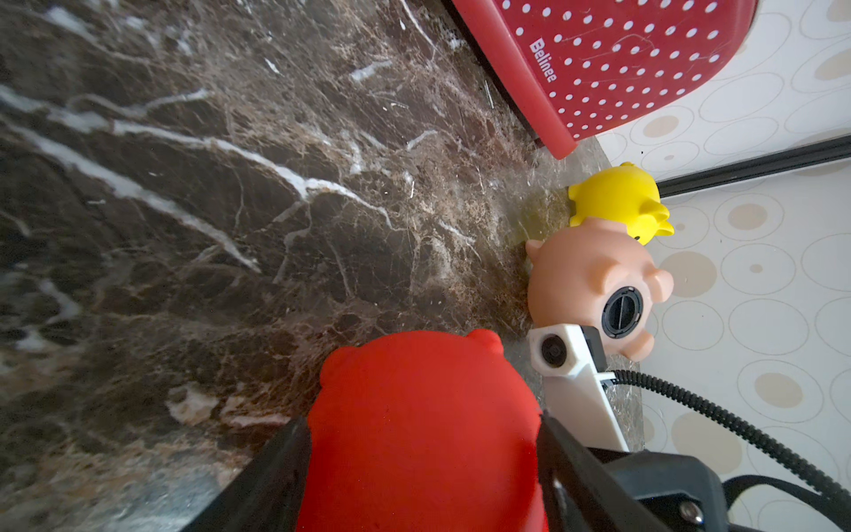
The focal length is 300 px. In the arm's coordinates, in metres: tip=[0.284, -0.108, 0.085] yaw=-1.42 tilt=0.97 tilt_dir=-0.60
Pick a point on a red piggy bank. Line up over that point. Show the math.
Red piggy bank: at (423, 420)
Going straight down, the gripper lands at: (411, 430)
Error right in the image ≈ 0.005 m
Error up in the image ≈ 0.002 m
Image right, in the arm's axes = (cos(yaw), sin(yaw)) = (cos(-1.42), sin(-1.42)) = (0.150, -0.989)
Image up, in the arm's axes = (-sin(yaw), cos(yaw)) = (0.989, 0.150)
Move = error right × image right + error up × image up = 0.005 × (0.150, -0.989) + 0.002 × (0.989, 0.150) = (0.003, -0.005) m
New position = tip + move = (0.284, -0.108) + (0.003, -0.005) = (0.287, -0.113) m
Length of the move = √(0.003² + (-0.005)²) = 0.006 m
Lined up already (within 0.02 m)? 0.006 < 0.02, so yes
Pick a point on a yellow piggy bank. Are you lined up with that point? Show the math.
Yellow piggy bank: at (618, 194)
Going straight down, the gripper lands at: (411, 430)
Error right in the image ≈ 0.374 m
Error up in the image ≈ 0.187 m
Image right, in the arm's axes = (cos(yaw), sin(yaw)) = (cos(-1.42), sin(-1.42)) = (0.150, -0.989)
Image up, in the arm's axes = (-sin(yaw), cos(yaw)) = (0.989, 0.150)
Move = error right × image right + error up × image up = 0.374 × (0.150, -0.989) + 0.187 × (0.989, 0.150) = (0.241, -0.342) m
New position = tip + move = (0.284, -0.108) + (0.241, -0.342) = (0.525, -0.450) m
Length of the move = √(0.241² + (-0.342)²) = 0.418 m
Lined up (within 0.02 m)? 0.418 ≥ 0.02, so no
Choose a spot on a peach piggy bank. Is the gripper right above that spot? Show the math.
Peach piggy bank: at (598, 283)
Going straight down, the gripper lands at: (411, 430)
Error right in the image ≈ 0.198 m
Error up in the image ≈ 0.061 m
Image right, in the arm's axes = (cos(yaw), sin(yaw)) = (cos(-1.42), sin(-1.42)) = (0.150, -0.989)
Image up, in the arm's axes = (-sin(yaw), cos(yaw)) = (0.989, 0.150)
Move = error right × image right + error up × image up = 0.198 × (0.150, -0.989) + 0.061 × (0.989, 0.150) = (0.090, -0.187) m
New position = tip + move = (0.284, -0.108) + (0.090, -0.187) = (0.374, -0.295) m
Length of the move = √(0.090² + (-0.187)²) = 0.208 m
Lined up (within 0.02 m)? 0.208 ≥ 0.02, so no
